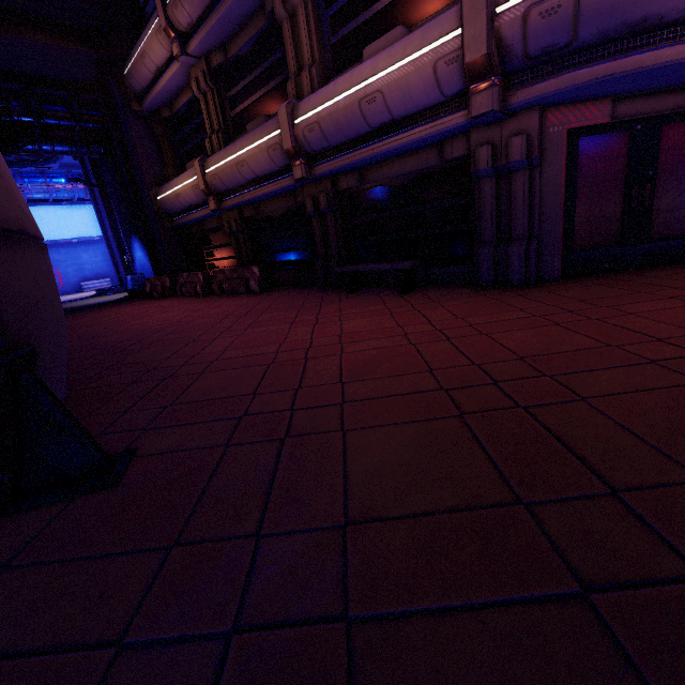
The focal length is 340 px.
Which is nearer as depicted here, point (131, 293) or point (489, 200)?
point (489, 200)

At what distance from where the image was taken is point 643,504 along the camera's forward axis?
1584mm

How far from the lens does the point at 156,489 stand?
220 cm

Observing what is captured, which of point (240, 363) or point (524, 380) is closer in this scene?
point (524, 380)

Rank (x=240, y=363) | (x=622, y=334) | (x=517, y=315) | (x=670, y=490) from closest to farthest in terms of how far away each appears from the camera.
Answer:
1. (x=670, y=490)
2. (x=622, y=334)
3. (x=240, y=363)
4. (x=517, y=315)

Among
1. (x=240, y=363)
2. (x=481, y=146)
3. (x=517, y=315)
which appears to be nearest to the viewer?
(x=240, y=363)

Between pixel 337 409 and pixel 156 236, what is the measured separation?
57.5 feet

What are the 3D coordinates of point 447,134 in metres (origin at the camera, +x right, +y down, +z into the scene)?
(2.02, -3.99, 6.57)

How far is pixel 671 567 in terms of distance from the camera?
130cm

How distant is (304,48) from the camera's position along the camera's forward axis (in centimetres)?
845

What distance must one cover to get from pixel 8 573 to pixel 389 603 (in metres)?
1.92

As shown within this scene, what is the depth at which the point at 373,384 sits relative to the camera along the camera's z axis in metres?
3.25

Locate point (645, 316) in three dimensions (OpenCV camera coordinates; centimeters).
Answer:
(353, -31, 399)

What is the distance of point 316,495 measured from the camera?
76.7 inches

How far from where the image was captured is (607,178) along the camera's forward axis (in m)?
6.17

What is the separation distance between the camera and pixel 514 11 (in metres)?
4.84

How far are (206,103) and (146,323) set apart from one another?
28.6ft

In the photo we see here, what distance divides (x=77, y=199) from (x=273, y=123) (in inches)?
1192

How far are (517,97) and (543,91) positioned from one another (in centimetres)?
35

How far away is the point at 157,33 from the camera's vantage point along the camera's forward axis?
1127cm

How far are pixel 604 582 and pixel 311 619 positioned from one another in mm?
1111

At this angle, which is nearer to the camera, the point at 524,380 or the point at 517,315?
the point at 524,380

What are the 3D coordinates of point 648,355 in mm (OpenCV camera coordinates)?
(2692, 118, 3018)
